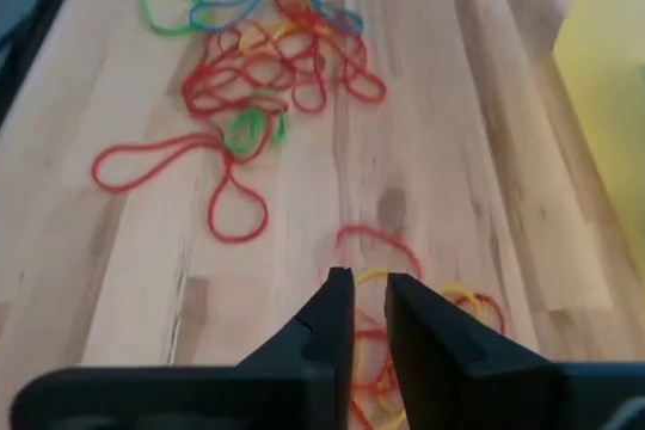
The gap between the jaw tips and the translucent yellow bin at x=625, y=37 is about 0.203 m.
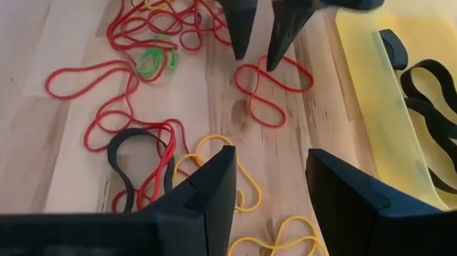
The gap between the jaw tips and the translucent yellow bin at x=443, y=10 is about 0.369 m.
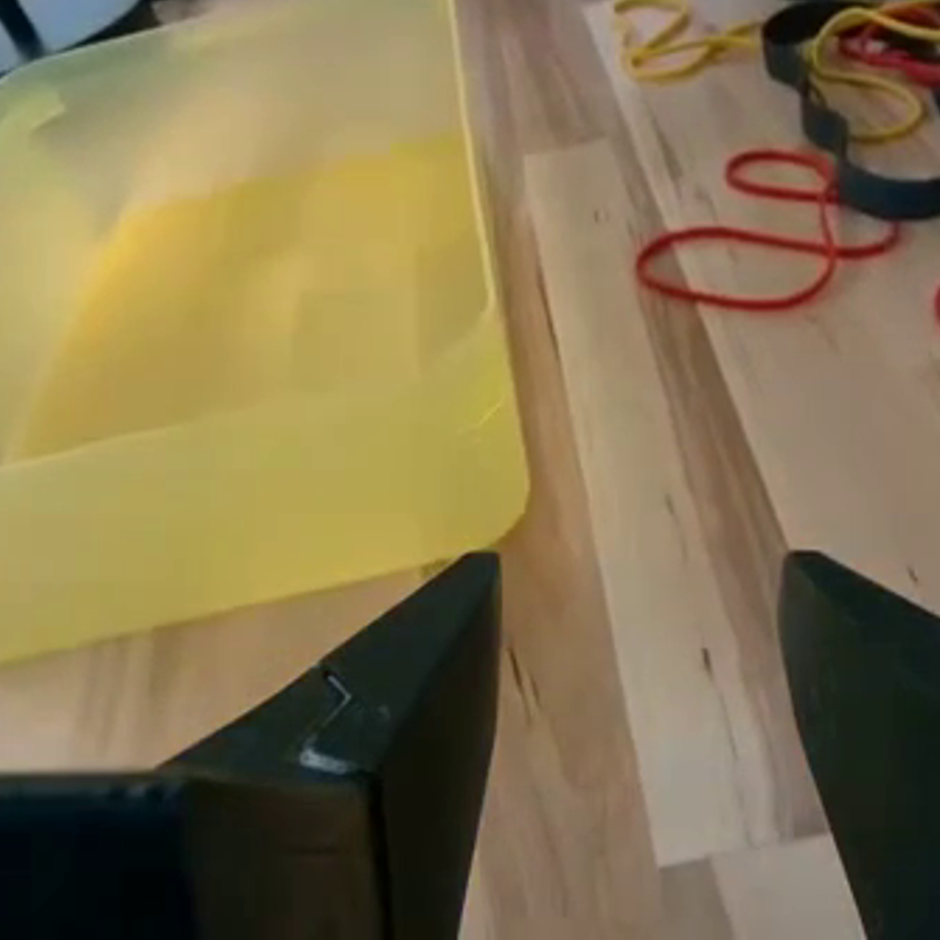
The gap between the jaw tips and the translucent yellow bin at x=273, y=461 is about 0.108 m.
